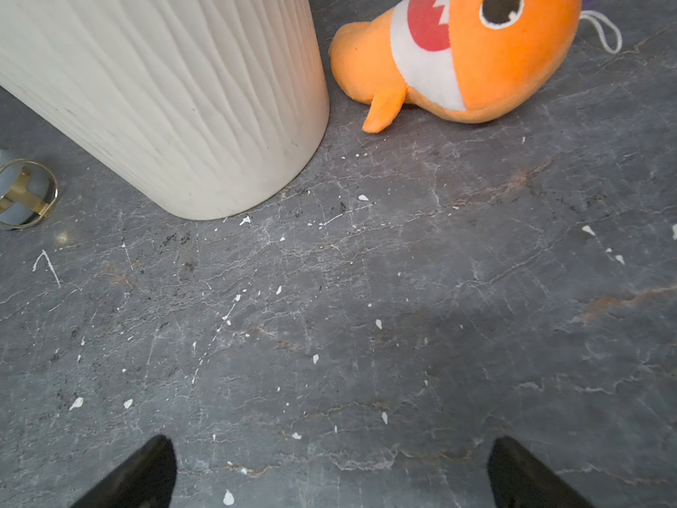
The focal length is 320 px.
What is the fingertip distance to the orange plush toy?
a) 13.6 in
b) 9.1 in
b
